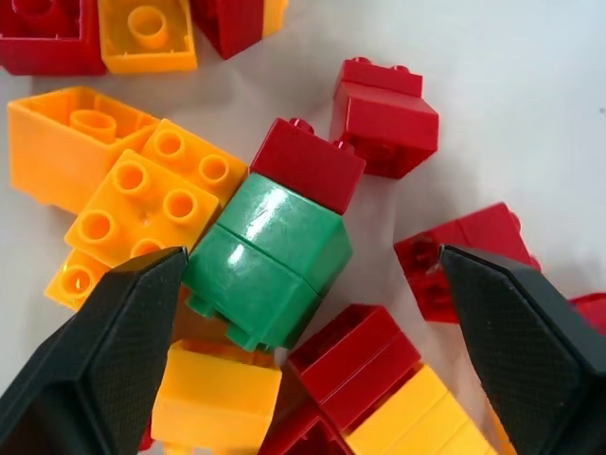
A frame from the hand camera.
[request] depth of the red brick near (309, 164)
[A] 57 mm [B] 104 mm
[reply] B
[request] Give me the direct distance from point (129, 323) to the red brick near (309, 164).
[A] 61 mm [B] 124 mm
[reply] A
[request] I need the actual distance from point (248, 414) to point (395, 323), not the on-screen one.
[A] 46 mm [B] 101 mm
[reply] A
